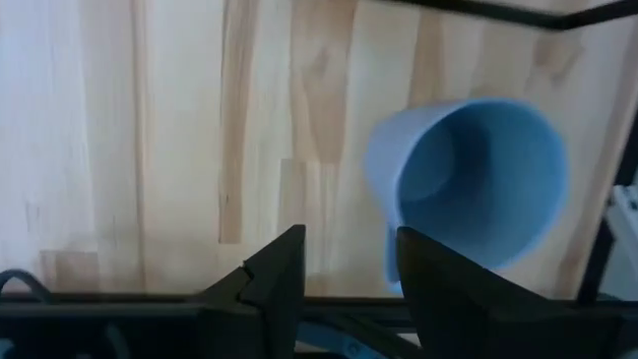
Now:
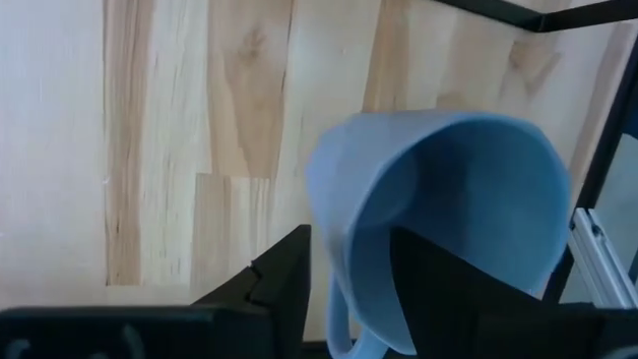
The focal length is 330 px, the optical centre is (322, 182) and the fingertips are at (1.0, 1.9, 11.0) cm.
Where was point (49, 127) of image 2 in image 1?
[185, 128]
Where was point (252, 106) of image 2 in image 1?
[322, 107]
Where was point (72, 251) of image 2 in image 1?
[196, 218]
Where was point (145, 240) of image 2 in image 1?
[245, 211]
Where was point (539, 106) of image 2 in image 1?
[566, 94]
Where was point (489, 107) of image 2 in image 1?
[517, 96]
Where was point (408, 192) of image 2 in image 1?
[448, 170]
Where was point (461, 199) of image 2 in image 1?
[488, 170]
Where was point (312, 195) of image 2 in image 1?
[366, 173]
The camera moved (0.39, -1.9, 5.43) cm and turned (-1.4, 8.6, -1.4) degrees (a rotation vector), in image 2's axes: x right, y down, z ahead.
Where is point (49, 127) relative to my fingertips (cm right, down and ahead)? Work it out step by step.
Match in image 1: (185, 128)
Lens distortion: small
Corrected for the turn = (185, 128) rotated by (1.4, -8.6, 1.4) degrees = (123, 111)
Parallax in x = 123 - 49 = 74 px
Pixels from centre = 123 - 322 = -199 px
Depth = (focal length · move right - pixels from centre · move ahead) / parallax = (330 · 0.39 - (-199) · 5.43) / 74 = (128.7 - (-1080.57)) / 74 = 1209.27 / 74 = 16.3 cm
Right of the camera ≈ -13.7 cm
Down from the camera ≈ -2.8 cm
Offset = (right, down, depth) - fingertips = (-13.7, -2.8, 16.3) - (1.0, 1.9, 11.0) = (-14.7, -4.7, 5.3) cm
Between the fingers? no
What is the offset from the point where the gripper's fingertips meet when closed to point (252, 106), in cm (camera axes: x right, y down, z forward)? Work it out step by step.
Match in image 1: (322, 107)
Lens distortion: small
Corrected for the turn = (322, 107) rotated by (1.4, -8.6, 1.4) degrees = (274, 97)
Parallax in x = 274 - 252 = 22 px
Pixels from centre = 274 - 322 = -48 px
Depth = (focal length · move right - pixels from centre · move ahead) / parallax = (330 · 0.39 - (-48) · 5.43) / 22 = (128.7 - (-260.64)) / 22 = 389.34 / 22 = 17.7 cm
Right of the camera = (x - centre x) · depth / focal length = (252 - 322) · 17.7 / 330 = -3.8 cm
Down from the camera = (y - centre y) · depth / focal length = (106 - 182) · 17.7 / 330 = -4.1 cm
Offset = (right, down, depth) - fingertips = (-3.8, -4.1, 17.7) - (1.0, 1.9, 11.0) = (-4.8, -6.0, 6.7) cm
Between the fingers? no
